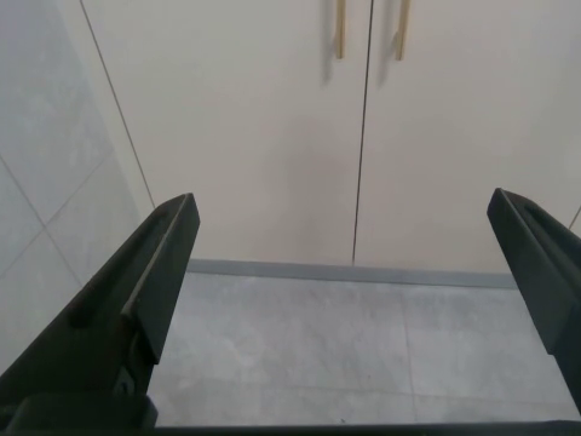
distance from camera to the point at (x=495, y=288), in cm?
The depth is 94.8cm.
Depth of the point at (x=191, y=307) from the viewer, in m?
The point at (x=191, y=307) sits about 0.976m away.
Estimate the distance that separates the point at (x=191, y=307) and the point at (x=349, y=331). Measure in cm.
They're about 38.2cm apart.
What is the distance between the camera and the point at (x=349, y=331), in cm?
About 89.7cm.
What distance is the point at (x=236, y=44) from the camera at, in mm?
The depth is 597mm.
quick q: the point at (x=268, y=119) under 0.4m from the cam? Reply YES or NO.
NO
